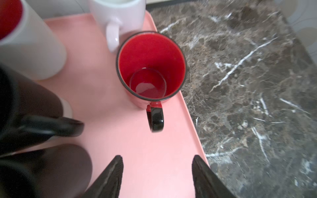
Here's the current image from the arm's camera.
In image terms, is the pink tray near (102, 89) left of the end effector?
yes

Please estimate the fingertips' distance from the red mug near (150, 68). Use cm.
roughly 16.1 cm

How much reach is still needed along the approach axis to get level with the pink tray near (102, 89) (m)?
roughly 0.129 m

